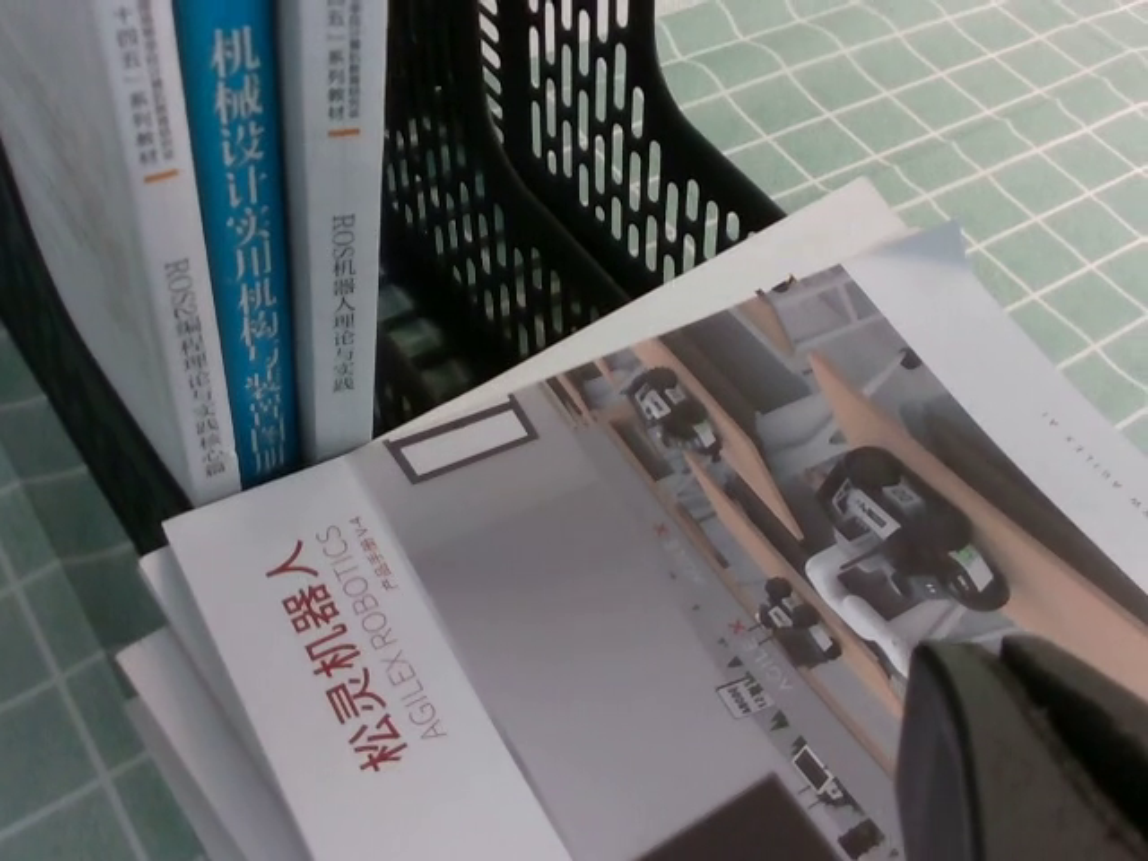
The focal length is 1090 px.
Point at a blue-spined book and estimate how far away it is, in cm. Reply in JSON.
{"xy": [225, 34], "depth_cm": 20.3}
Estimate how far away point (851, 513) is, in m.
0.32
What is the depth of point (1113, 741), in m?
0.09
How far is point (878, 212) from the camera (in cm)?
40.0
